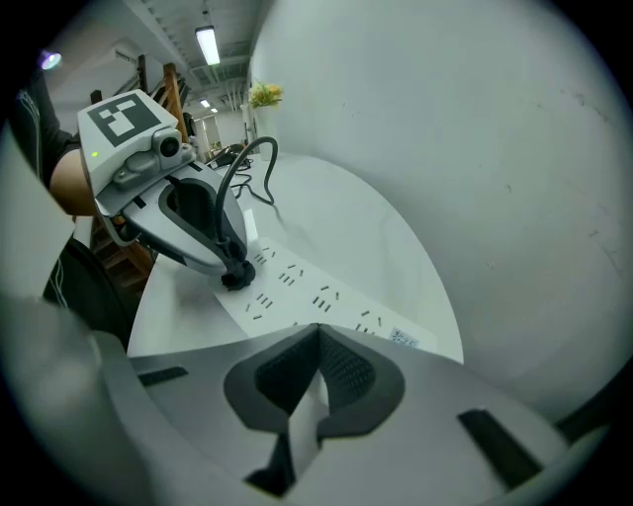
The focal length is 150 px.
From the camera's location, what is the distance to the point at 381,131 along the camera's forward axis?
312mm

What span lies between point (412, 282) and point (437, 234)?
0.653 feet

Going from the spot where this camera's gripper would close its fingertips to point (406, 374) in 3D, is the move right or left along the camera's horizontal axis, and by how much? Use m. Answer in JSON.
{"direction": "right", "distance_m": 0.040}

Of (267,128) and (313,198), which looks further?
(267,128)

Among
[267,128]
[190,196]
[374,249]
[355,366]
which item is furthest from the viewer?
[267,128]

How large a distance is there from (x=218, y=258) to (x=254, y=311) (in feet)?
0.189

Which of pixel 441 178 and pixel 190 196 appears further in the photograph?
pixel 441 178

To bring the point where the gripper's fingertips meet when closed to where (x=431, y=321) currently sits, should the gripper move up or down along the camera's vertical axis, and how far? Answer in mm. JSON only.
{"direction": "down", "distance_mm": 22}

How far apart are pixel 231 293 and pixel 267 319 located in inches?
2.02

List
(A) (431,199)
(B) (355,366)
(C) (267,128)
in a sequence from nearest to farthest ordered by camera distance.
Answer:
(B) (355,366) → (A) (431,199) → (C) (267,128)

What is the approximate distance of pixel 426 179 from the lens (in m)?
0.260

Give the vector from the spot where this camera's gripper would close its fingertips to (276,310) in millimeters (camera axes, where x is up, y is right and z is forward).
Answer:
(0, -30, 19)

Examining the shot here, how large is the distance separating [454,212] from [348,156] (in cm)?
39.1

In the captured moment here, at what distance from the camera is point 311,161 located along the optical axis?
58.0cm

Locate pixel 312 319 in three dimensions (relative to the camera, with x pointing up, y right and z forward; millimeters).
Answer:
(-58, -4, 120)

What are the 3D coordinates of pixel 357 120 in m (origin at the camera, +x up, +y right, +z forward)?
(0.406, 0.124, 0.361)

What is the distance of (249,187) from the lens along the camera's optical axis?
0.382 m

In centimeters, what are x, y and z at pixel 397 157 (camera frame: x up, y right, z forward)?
(23.3, 19.6, 30.5)

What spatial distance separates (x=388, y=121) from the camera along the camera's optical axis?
27.8 centimetres

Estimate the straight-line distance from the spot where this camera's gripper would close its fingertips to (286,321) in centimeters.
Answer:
2.4

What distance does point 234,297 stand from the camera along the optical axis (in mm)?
135

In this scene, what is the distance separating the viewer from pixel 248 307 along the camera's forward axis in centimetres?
12.8

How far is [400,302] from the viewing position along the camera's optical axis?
0.485 ft

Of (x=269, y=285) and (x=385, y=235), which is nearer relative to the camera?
(x=269, y=285)

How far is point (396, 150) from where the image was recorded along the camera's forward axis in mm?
300

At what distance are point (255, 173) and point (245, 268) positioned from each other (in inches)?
18.77

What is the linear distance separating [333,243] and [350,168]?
403 millimetres
